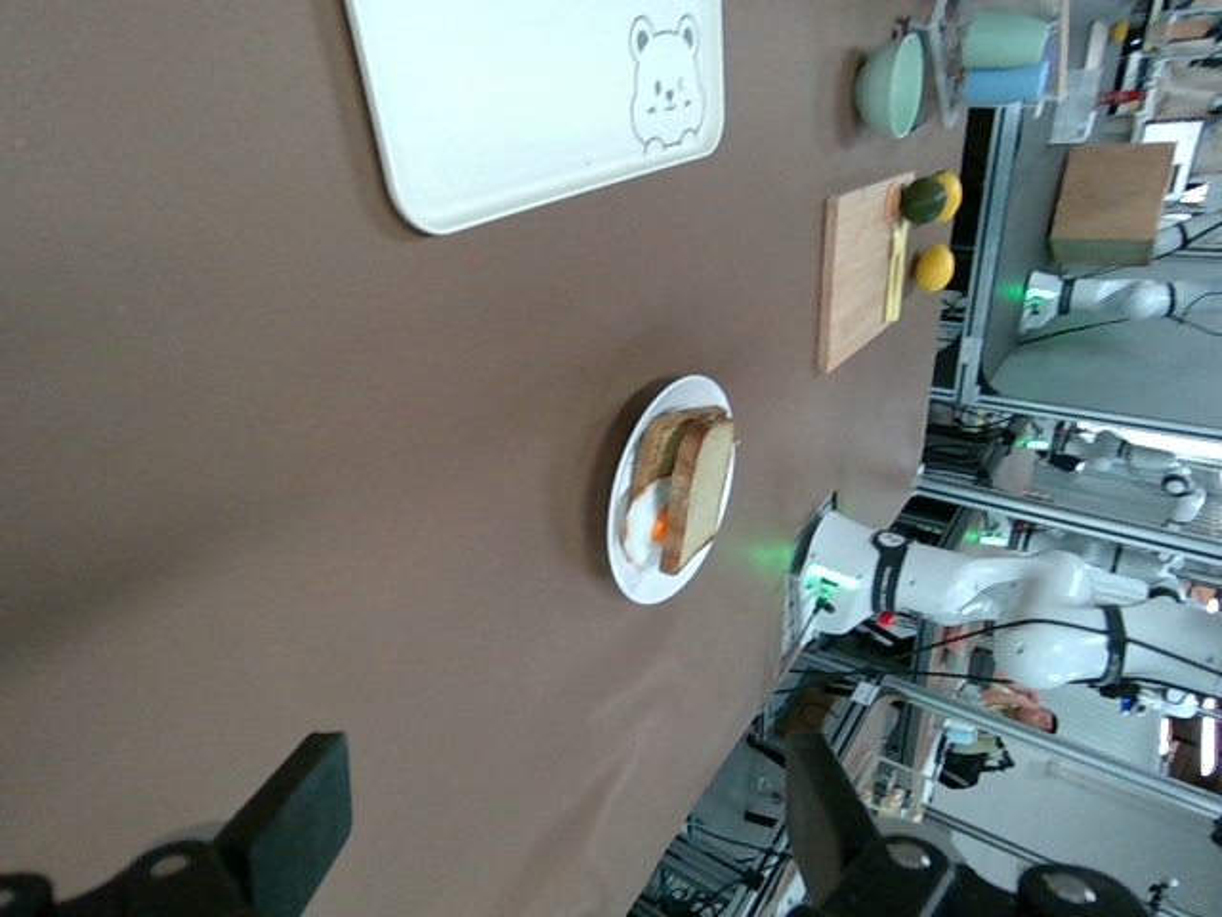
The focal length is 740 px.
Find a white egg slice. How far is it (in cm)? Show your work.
Position in the image: (646, 507)
Endpoints: (638, 568), (649, 484)
Size in the image = √((649 - 638)² + (568 - 484)²) = 85 px
True size ≈ 8.1 cm
Distance = focal length × true size / size in the image = 740 × 8.1 / 85 = 70.5 cm
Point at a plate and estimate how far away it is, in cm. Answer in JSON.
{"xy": [646, 587], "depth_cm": 71.0}
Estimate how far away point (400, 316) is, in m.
0.445
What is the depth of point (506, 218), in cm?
50.1
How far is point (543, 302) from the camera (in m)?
0.547
